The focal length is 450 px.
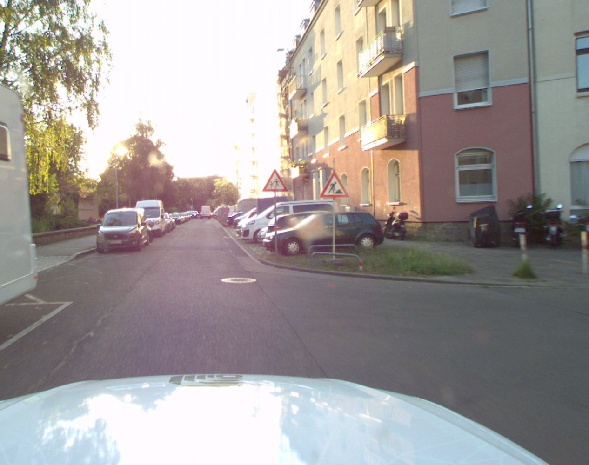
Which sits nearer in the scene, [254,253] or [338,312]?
[338,312]

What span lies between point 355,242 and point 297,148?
28246mm

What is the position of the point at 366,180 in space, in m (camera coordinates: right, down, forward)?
(3.69, -2.86, 25.98)

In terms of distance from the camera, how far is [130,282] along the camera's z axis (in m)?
9.74

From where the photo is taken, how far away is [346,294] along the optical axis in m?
8.62

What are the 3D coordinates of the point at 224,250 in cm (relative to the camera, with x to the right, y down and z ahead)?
(-299, 73, 1866)

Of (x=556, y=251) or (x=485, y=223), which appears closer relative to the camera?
(x=556, y=251)

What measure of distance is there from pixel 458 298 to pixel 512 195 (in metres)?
11.0

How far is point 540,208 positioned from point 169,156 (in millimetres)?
54536

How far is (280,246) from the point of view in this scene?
15.3 m

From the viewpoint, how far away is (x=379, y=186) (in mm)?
23796

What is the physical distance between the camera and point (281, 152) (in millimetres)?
43315

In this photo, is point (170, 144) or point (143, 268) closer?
point (143, 268)

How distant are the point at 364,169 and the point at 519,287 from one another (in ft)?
54.2

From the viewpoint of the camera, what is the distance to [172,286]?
914 centimetres

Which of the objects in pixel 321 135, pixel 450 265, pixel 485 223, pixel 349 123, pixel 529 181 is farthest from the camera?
pixel 321 135

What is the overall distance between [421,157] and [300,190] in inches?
965

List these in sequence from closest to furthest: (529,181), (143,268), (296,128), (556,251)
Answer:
(143,268) → (556,251) → (529,181) → (296,128)

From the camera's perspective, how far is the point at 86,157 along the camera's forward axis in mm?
61427

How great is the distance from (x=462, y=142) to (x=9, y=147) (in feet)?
54.6

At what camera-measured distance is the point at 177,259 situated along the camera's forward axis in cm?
1458

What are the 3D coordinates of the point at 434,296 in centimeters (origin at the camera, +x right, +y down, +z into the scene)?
(229, 108, 858)

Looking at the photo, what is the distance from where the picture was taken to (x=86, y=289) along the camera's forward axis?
8701 mm
